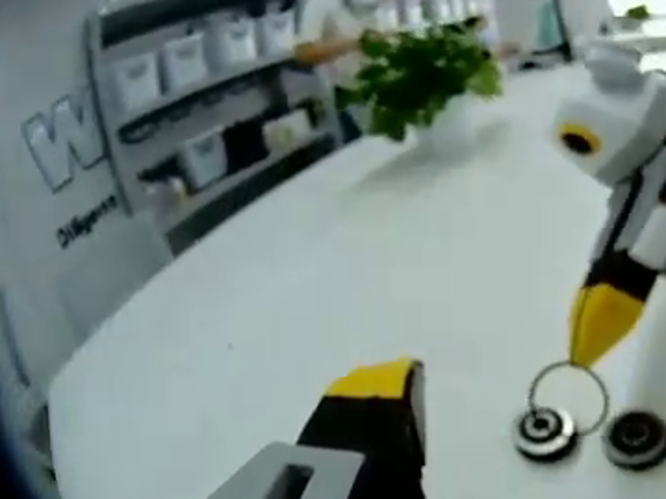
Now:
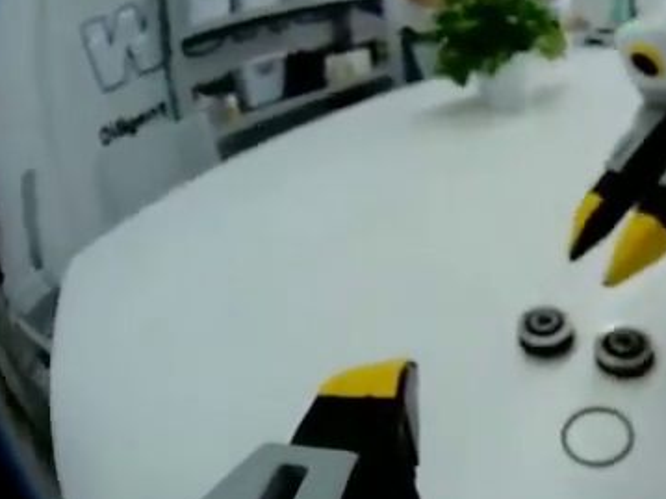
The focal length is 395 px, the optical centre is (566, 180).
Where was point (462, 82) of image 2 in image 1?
[399, 137]
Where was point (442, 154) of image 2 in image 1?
[390, 225]
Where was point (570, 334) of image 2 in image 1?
[571, 436]
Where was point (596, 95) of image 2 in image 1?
[540, 127]
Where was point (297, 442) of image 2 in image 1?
on the gripper
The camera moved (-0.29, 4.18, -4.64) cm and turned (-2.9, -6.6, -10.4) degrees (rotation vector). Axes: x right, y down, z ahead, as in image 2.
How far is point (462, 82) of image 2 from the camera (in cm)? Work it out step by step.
Same point in image 1: (399, 137)
Lens distortion: too large to triangulate
Depth by eye ≈ 89.8 cm
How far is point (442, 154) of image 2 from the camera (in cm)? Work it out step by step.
Same point in image 1: (390, 225)
Lens distortion: too large to triangulate
Depth by eye ≈ 66.5 cm
